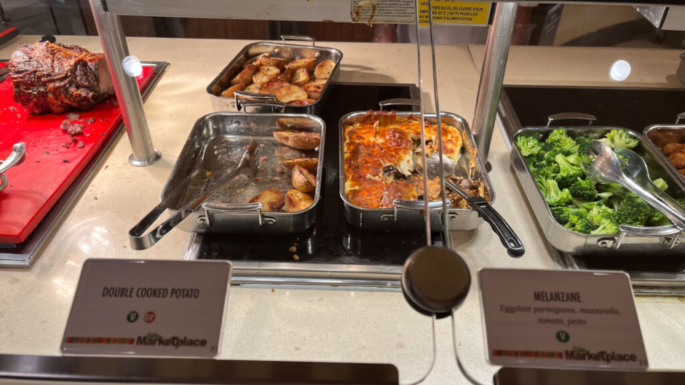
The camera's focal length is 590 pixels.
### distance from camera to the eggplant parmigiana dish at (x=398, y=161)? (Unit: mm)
1050 millimetres.

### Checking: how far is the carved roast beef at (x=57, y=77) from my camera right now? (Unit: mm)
1221 millimetres.

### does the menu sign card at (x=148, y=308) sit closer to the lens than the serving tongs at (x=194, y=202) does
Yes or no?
Yes.

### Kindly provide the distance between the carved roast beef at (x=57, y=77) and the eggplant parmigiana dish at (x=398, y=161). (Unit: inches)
28.8 inches.

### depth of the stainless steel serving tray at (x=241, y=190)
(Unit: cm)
102.1 centimetres.

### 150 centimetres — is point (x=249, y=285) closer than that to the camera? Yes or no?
Yes.

